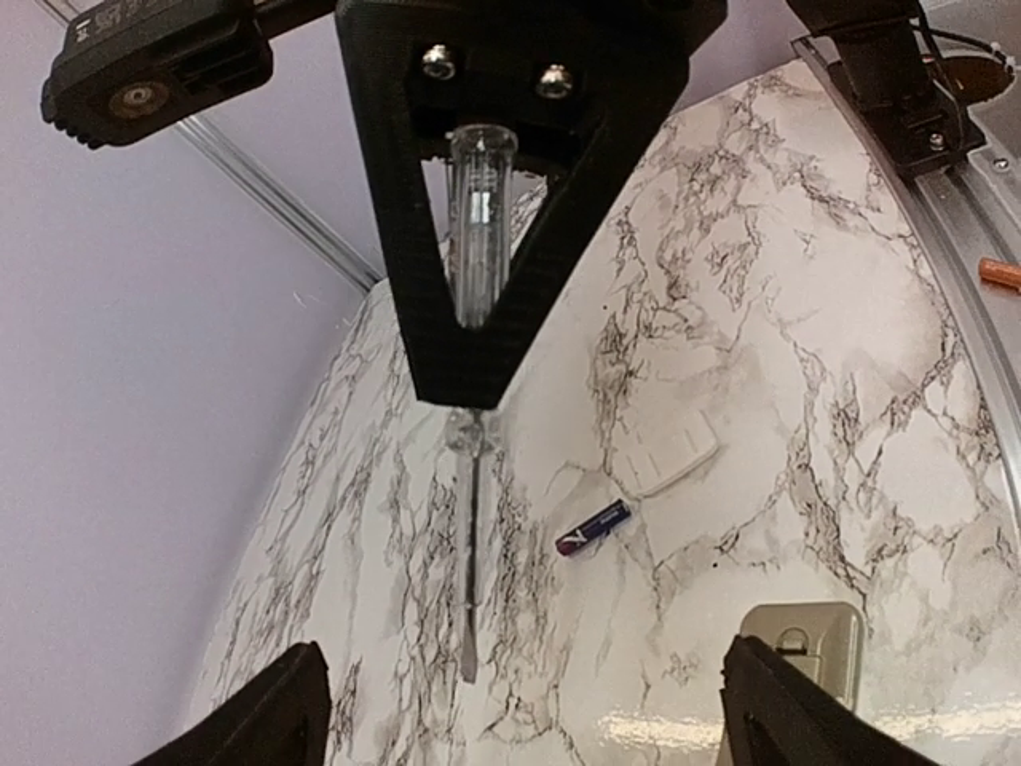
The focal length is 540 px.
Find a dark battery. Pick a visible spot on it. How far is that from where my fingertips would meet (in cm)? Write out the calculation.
Where the fingertips would meet: at (525, 674), depth ≈ 9.3 cm
Dark battery: at (614, 514), depth ≈ 26.9 cm
Forward = object depth − fingertip depth = 26.9 − 9.3 = 17.6 cm
Right of the fingertips ≈ 4.7 cm
Down from the fingertips ≈ 0.9 cm
Straight-line distance = √(forward² + right² + down²) = √(17.6² + 4.7² + 0.9²) = 18.2 cm
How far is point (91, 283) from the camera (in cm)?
53.6
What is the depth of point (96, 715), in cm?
40.6
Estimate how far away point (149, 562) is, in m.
0.520
